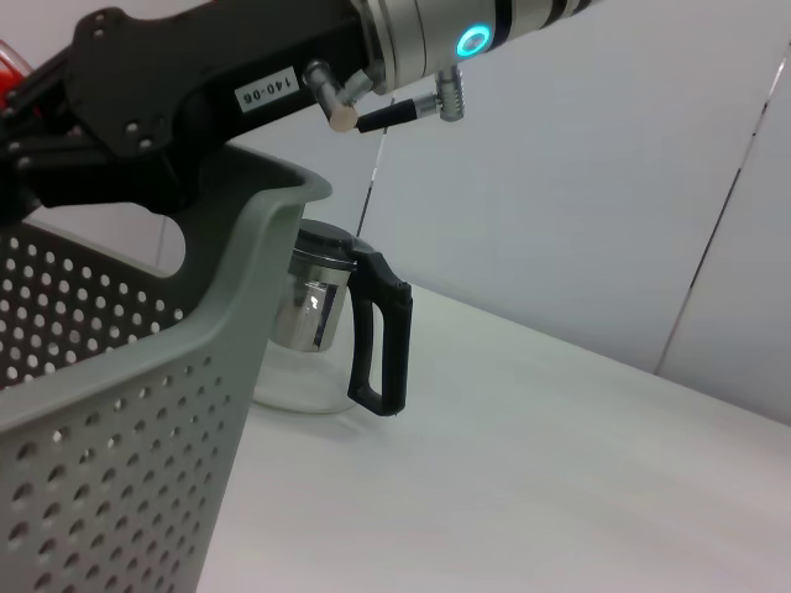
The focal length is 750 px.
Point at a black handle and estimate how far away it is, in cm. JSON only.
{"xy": [375, 284], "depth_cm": 48.4}
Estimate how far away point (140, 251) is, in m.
0.601
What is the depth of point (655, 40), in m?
0.789
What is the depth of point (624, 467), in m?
0.578
